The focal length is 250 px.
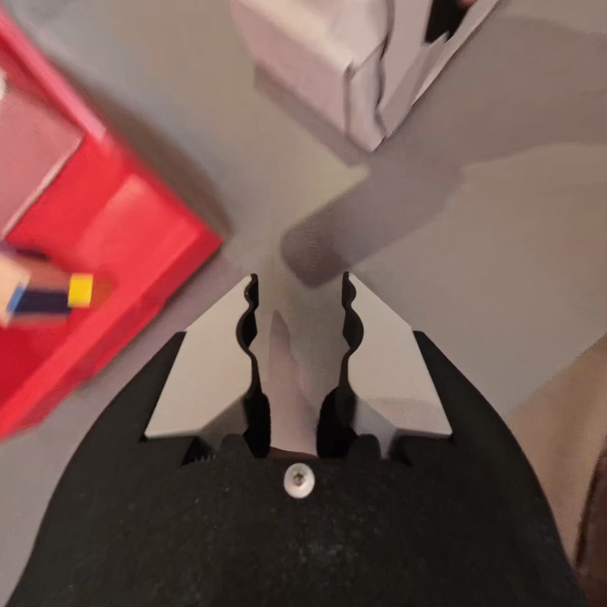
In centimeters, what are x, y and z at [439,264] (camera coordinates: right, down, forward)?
(9.4, -2.7, 17.5)

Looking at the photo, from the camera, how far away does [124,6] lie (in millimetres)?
226

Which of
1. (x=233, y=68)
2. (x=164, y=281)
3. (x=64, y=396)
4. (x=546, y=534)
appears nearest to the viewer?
(x=546, y=534)

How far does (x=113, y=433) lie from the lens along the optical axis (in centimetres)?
6.1

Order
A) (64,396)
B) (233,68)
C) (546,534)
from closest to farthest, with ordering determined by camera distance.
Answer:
1. (546,534)
2. (64,396)
3. (233,68)

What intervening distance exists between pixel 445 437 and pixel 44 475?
0.326 m

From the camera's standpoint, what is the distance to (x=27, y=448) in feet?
0.737

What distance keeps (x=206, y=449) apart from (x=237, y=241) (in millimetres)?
163

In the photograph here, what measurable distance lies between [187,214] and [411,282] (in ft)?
0.487

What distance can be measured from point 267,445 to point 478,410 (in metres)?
0.163

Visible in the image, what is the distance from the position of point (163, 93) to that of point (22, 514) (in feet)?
1.263

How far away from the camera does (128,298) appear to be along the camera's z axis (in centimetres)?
15.5

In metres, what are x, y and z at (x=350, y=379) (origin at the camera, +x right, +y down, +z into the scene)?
(0.014, 0.022, 0.075)

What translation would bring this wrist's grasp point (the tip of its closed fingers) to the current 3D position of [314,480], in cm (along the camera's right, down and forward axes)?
(0.2, 5.0, -10.2)

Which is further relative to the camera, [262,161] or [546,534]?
[262,161]

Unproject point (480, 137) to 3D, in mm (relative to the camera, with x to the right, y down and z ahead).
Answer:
(121, -113, 174)

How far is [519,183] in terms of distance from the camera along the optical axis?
0.169 m

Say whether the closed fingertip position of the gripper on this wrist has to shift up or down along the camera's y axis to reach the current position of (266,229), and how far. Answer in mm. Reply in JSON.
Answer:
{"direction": "up", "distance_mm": 43}

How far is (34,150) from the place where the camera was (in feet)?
0.665

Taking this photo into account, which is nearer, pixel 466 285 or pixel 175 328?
pixel 466 285

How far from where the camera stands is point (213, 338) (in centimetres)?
9.0

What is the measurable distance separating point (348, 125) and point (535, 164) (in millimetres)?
125

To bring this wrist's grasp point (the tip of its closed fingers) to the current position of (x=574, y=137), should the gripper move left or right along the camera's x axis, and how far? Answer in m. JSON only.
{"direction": "right", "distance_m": 0.175}

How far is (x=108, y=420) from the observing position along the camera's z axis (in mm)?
64

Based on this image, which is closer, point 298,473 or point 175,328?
point 298,473

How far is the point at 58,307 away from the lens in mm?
207

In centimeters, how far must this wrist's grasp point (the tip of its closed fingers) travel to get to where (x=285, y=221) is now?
6.5
